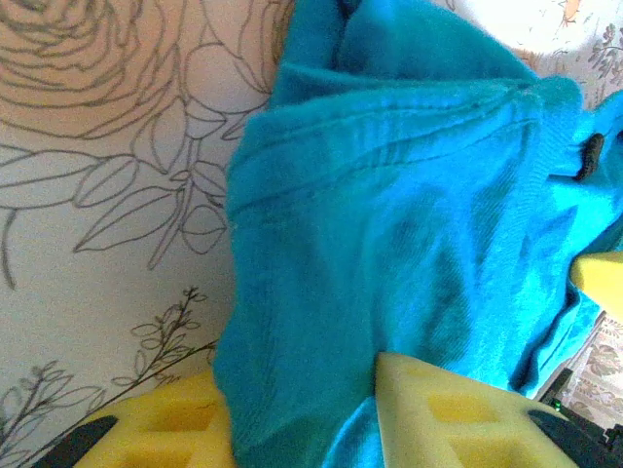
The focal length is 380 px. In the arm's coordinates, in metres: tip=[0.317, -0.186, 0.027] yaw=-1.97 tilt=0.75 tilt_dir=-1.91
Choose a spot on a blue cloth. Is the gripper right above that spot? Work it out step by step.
Blue cloth: at (412, 216)
Going straight down, the gripper lands at: (322, 373)
Error right in the image ≈ 0.021 m
Error up in the image ≈ 0.038 m
Image right, in the arm's axes = (cos(yaw), sin(yaw)) = (cos(-1.97), sin(-1.97)) = (-0.389, -0.921)
Image up, in the arm's axes = (-sin(yaw), cos(yaw)) = (0.921, -0.389)
Move = error right × image right + error up × image up = 0.021 × (-0.389, -0.921) + 0.038 × (0.921, -0.389) = (0.027, -0.034) m
New position = tip + move = (0.317, -0.186) + (0.027, -0.034) = (0.344, -0.220) m
Distance to move = √(0.027² + (-0.034)²) = 0.043 m
Lined up (within 0.02 m)? 0.043 ≥ 0.02, so no
